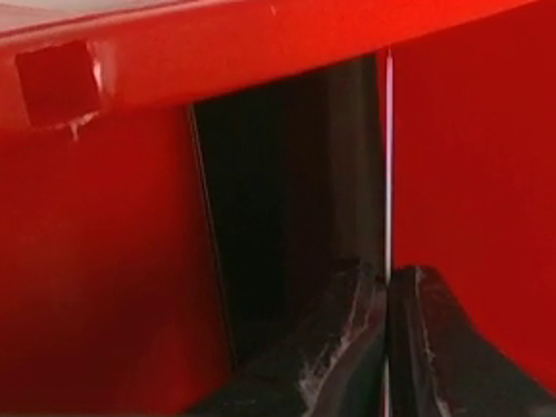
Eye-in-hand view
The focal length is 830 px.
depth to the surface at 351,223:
8.0in
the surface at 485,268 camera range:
7.9in
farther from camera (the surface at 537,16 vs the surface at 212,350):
the surface at 212,350
